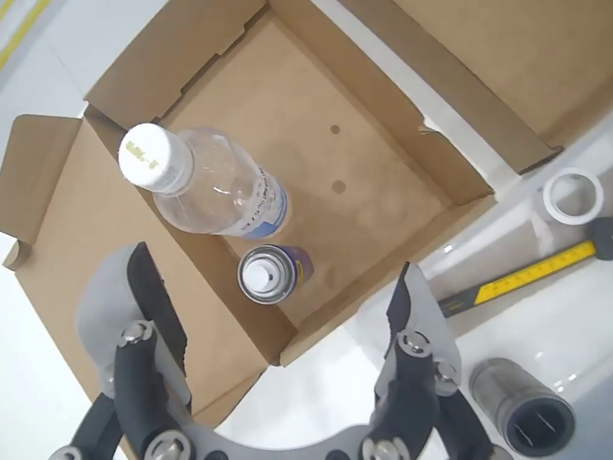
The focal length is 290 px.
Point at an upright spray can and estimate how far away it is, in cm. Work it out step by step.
Position in the image: (267, 283)
Edges: (254, 248), (292, 292)
Apparent size = √((292 − 254)² + (292 − 248)²) = 58 px
True size ≈ 4.2 cm
Distance = focal length × true size / apparent size = 290 × 4.2 / 58 = 21.0 cm
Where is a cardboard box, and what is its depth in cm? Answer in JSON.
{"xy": [319, 104], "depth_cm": 29.4}
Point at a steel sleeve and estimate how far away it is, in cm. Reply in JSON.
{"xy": [521, 408], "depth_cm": 19.5}
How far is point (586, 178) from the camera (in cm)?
22.7
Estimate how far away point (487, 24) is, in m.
0.253
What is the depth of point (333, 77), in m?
0.289
